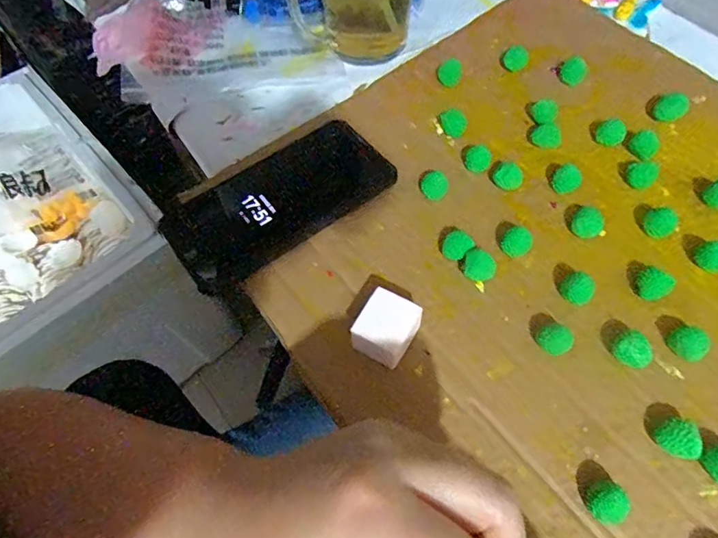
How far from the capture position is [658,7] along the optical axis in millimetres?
441

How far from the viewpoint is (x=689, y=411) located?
0.874 ft

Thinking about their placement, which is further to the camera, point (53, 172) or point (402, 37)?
point (53, 172)

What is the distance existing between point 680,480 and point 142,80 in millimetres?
486

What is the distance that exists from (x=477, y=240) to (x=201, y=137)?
242mm

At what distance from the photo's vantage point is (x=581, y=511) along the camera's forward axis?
245 millimetres

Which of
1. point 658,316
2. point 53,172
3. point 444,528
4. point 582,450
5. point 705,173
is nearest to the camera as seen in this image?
point 444,528

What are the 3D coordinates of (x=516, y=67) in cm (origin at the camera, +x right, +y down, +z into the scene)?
(13.5, -17.2, 40.7)

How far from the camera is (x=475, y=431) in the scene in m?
0.266

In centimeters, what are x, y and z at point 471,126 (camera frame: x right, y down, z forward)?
(8.9, -11.3, 37.8)

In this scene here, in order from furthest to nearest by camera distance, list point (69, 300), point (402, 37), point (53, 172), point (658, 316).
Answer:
point (53, 172)
point (69, 300)
point (402, 37)
point (658, 316)

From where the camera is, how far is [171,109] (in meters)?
0.405

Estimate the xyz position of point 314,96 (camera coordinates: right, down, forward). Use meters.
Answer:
(-0.038, -0.149, 0.412)

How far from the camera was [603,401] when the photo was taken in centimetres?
27.0

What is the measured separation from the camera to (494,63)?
16.33 inches

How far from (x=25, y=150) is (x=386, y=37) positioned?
2.179 feet

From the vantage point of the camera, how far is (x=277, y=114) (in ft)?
1.338

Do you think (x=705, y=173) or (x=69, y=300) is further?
(x=69, y=300)

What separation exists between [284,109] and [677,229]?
31.4cm

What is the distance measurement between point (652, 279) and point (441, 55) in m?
0.260

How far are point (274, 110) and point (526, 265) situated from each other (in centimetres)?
24.7

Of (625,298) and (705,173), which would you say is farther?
(705,173)

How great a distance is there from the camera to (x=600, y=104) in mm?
387
